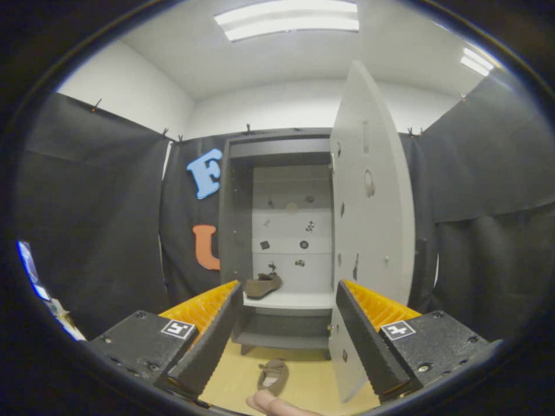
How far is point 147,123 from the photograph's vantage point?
145.2cm

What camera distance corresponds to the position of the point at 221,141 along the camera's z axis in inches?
48.66

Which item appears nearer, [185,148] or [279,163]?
[279,163]

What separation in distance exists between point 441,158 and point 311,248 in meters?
1.042

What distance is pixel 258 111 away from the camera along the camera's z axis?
6.396 ft

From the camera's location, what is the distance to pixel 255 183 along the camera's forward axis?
0.885 metres

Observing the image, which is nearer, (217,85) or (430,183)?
(430,183)

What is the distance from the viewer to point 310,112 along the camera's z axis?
180.6 cm

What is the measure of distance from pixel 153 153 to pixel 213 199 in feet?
2.020

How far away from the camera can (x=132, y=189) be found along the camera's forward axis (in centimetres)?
91.4

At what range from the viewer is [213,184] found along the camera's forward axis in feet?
3.793

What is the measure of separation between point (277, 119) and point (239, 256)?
1.788 meters

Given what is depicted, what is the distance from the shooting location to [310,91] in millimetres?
1874

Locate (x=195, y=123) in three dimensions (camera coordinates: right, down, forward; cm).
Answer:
(-110.2, -129.8, 212.4)

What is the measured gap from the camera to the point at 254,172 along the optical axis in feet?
2.947

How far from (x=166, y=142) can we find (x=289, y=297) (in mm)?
1444

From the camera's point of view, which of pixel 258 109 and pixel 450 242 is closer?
pixel 450 242

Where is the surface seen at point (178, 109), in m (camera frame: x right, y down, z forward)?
(-1.308, -1.479, 1.896)

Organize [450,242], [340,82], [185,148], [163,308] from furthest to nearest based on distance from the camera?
[340,82] > [185,148] > [163,308] > [450,242]

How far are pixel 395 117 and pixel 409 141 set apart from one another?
31.44 inches

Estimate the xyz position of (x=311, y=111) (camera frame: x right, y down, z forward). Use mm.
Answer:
(358, -1227, 1807)

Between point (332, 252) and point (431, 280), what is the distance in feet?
2.734

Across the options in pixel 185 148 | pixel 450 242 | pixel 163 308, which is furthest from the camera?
pixel 185 148
